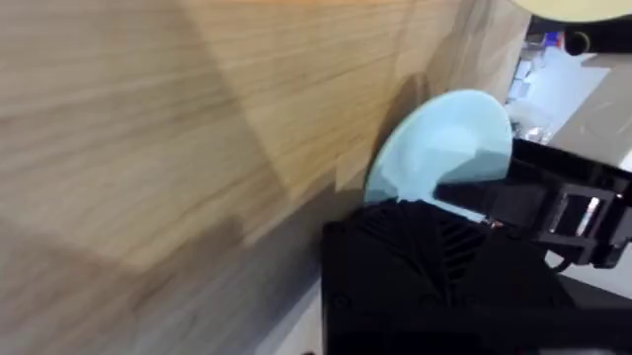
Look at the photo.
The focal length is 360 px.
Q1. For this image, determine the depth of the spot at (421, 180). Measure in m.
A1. 0.20 m or so.

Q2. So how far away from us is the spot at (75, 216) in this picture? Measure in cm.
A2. Its depth is about 7 cm.

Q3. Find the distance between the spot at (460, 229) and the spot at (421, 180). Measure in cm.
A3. 4 cm or so.

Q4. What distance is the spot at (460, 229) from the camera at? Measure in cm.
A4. Approximately 16 cm.

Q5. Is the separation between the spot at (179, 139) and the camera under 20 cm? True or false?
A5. true

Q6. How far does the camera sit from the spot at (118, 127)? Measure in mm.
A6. Depth: 67 mm.

